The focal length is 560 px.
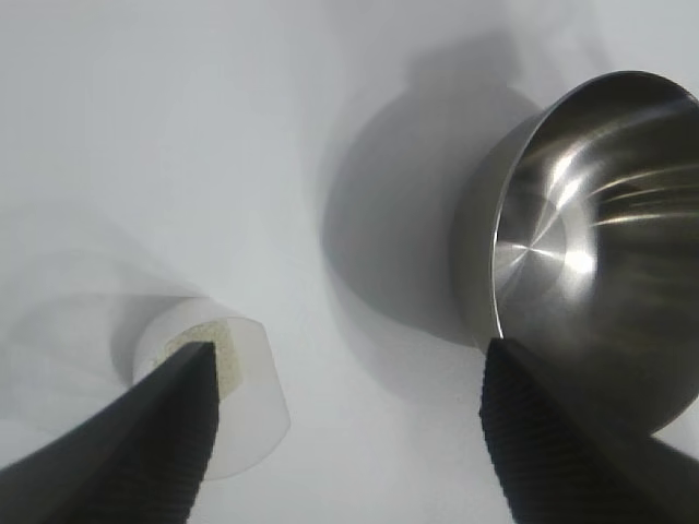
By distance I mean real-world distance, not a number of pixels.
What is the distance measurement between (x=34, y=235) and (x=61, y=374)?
0.072 meters

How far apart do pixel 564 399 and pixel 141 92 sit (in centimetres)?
27.7

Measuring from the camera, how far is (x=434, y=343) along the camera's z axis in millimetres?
384

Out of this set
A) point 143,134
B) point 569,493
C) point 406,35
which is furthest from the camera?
point 406,35

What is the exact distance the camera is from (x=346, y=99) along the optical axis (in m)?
0.350

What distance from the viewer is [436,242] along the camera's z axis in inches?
14.93

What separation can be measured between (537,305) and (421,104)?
159mm

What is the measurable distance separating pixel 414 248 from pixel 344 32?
14.3 cm

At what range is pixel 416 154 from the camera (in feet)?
1.213

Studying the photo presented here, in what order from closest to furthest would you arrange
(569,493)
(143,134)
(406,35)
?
(569,493) < (143,134) < (406,35)

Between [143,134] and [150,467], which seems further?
[143,134]

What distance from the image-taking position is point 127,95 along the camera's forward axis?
0.981 feet

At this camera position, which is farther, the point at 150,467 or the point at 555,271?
the point at 555,271

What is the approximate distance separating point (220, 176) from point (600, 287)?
0.266 meters

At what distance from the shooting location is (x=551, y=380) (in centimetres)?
10.1

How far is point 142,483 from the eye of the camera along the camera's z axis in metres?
0.083

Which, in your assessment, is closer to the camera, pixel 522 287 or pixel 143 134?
pixel 143 134

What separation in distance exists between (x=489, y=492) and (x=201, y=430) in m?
0.355

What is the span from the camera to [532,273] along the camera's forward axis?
39.1 centimetres

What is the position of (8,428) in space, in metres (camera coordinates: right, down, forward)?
(-0.172, 0.089, 0.281)

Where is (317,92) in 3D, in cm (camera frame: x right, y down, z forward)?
(-2.4, -9.4, 34.2)

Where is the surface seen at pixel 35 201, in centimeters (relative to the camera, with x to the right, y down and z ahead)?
(-16.0, -2.3, 28.3)

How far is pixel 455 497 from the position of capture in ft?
1.301
